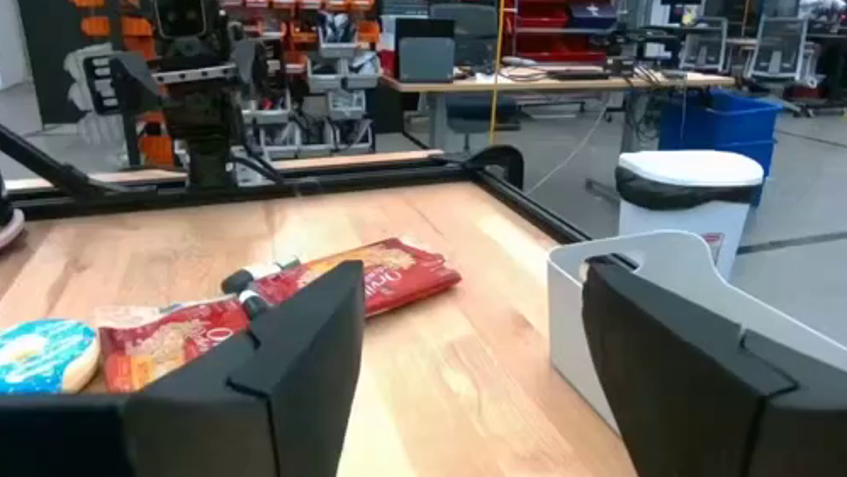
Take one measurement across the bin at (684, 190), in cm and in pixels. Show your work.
Real size ≈ 41.4 cm
Opposite edges: (617, 177), (744, 220)
Size in the image = √((744 − 617)² + (220 − 177)²) = 134 px
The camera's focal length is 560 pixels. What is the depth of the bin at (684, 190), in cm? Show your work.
Distance from the camera = focal length × real size ÷ size in the image = 560 × 41.4 ÷ 134 = 173.0 cm
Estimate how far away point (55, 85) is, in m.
3.469
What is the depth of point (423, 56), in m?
2.213
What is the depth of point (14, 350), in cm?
35.4
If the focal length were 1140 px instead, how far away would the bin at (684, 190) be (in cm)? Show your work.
Distance from the camera = focal length × real size ÷ size in the image = 1140 × 41.4 ÷ 134 = 352.2 cm
